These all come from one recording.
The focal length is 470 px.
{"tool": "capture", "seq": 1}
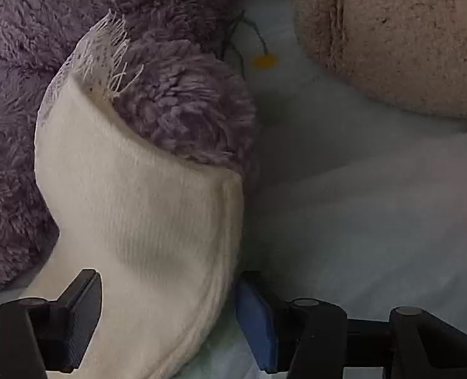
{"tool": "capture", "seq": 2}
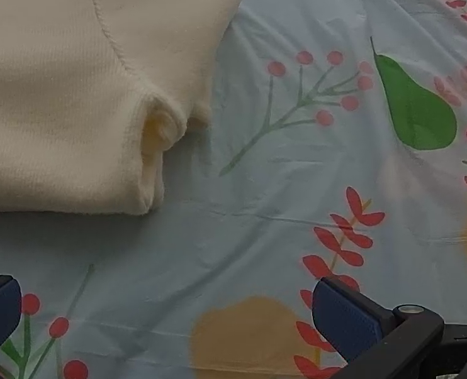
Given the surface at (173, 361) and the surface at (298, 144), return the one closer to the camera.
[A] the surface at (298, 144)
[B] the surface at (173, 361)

B

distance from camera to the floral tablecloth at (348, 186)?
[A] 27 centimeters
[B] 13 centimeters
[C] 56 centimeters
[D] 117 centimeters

A

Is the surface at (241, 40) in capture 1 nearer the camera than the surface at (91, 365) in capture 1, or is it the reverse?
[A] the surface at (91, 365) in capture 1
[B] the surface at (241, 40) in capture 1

A

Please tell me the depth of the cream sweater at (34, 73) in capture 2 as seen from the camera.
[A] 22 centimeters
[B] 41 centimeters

A

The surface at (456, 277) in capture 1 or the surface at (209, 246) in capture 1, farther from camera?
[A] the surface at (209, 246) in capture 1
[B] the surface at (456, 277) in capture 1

A

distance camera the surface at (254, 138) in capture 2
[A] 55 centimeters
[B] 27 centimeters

B

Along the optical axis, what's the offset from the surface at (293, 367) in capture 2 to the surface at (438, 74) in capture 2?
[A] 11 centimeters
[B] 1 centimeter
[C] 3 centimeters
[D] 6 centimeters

A

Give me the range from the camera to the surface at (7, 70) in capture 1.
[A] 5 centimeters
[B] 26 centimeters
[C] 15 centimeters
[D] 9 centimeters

B

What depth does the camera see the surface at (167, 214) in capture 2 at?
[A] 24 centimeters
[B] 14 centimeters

A

